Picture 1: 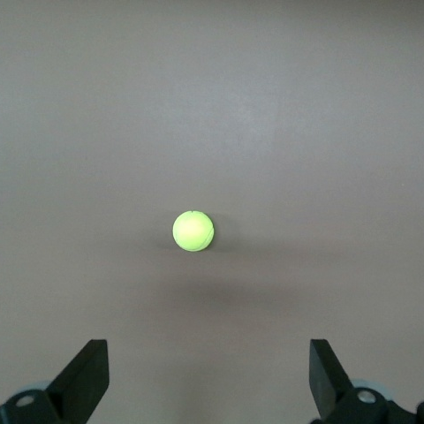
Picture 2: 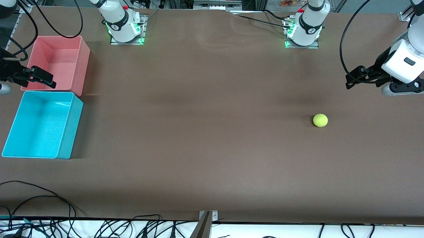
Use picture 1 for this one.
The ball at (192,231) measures 2.6 inches across.
